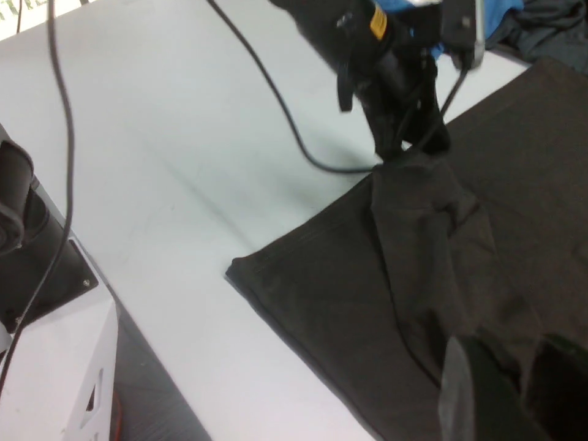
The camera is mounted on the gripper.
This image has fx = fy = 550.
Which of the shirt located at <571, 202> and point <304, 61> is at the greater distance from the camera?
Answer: Point <304, 61>
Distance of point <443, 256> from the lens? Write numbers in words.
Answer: Five hundred twenty-three millimetres
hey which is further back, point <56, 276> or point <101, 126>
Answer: Point <101, 126>
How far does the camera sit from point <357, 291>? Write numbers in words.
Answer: Five hundred fourteen millimetres
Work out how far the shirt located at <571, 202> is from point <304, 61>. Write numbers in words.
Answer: Four hundred ten millimetres
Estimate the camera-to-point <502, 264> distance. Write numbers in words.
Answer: Five hundred seventeen millimetres
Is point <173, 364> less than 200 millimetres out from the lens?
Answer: Nope
